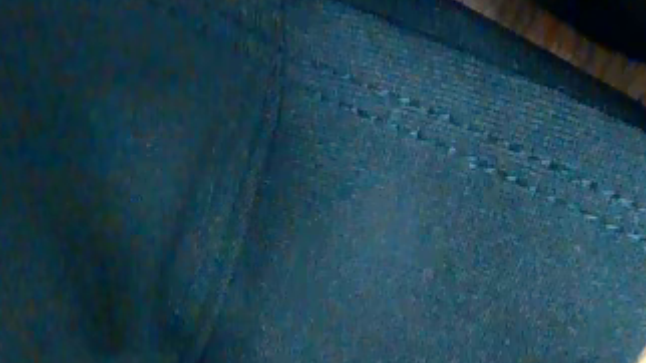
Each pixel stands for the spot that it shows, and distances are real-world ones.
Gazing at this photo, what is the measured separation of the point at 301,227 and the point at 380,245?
0.037 feet

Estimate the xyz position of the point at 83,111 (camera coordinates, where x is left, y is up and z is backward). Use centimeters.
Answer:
(3.4, 1.0, -9.7)

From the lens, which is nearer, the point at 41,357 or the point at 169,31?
the point at 169,31

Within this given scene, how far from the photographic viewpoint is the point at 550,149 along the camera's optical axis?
7.7cm

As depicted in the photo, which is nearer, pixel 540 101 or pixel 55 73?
pixel 540 101

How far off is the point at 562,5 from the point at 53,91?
2.74 inches

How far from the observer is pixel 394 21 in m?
0.080

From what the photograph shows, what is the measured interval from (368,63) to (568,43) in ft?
0.079

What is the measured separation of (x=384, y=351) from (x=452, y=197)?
0.086 ft

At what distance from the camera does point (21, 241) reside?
0.352 ft

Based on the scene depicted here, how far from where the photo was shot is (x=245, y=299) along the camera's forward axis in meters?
0.098

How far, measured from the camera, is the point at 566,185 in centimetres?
7.8

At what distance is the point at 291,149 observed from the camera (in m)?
0.088

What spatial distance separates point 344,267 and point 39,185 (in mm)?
49

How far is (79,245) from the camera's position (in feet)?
0.343

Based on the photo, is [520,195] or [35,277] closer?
[520,195]

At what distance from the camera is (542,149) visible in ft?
0.255

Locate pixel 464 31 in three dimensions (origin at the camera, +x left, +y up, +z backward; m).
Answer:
(-0.017, 0.018, -0.078)

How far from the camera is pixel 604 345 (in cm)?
8.2

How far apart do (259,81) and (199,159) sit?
0.049 feet

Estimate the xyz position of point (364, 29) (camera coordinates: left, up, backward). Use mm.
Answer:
(-5, 18, -80)
